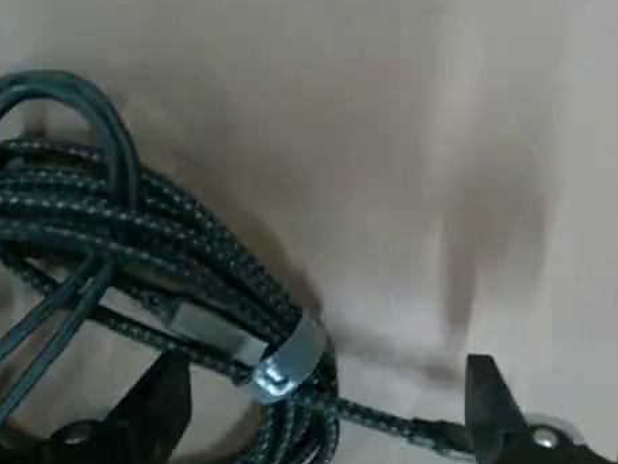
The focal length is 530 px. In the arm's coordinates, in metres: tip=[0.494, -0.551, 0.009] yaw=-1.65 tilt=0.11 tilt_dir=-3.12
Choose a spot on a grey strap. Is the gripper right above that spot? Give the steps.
Grey strap: at (289, 361)
Going straight down, the gripper lands at: (332, 355)
Offset right in the picture ≈ -0.012 m
Offset up in the picture ≈ 0.006 m
Picture right, in the arm's axes = (cos(yaw), sin(yaw)) = (cos(-1.65), sin(-1.65)) = (-0.079, -0.997)
Picture up, in the arm's axes = (-sin(yaw), cos(yaw)) = (0.997, -0.079)
Move = offset right × picture right + offset up × picture up = -0.012 × (-0.079, -0.997) + 0.006 × (0.997, -0.079) = (0.007, 0.011) m
New position = tip + move = (0.494, -0.551) + (0.007, 0.011) = (0.501, -0.540) m
Length of the move = √(0.007² + 0.011²) = 0.013 m
Lined up (within 0.02 m)? 0.013 < 0.02, so yes
